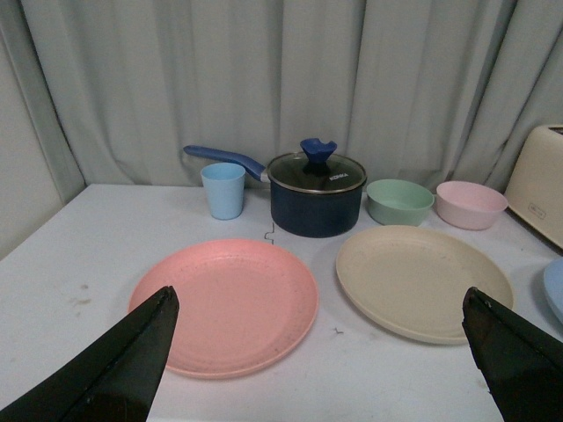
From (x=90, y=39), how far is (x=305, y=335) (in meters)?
0.563

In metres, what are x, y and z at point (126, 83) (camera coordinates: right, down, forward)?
(-0.267, -0.227, 0.599)

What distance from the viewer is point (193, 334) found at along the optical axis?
1.321 ft

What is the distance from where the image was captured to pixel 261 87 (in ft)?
1.963

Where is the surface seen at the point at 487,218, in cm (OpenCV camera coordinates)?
(35.4, 0.4, 59.9)

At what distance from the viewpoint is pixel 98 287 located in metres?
0.474

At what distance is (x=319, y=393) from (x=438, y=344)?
6.11 inches

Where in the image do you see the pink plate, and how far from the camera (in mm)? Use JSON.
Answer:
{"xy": [227, 301], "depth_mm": 449}

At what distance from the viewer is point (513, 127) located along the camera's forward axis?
635 mm

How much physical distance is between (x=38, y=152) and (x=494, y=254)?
776mm

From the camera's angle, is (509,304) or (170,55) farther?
(170,55)

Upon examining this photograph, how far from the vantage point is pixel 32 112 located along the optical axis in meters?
0.574

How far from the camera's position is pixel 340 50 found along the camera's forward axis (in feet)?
1.826

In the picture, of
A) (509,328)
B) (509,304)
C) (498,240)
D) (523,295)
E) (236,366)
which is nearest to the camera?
(509,328)

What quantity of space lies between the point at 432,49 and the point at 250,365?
1.787 ft

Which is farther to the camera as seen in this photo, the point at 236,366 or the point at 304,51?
the point at 304,51

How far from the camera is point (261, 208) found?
66.5cm

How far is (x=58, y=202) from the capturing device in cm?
65.3
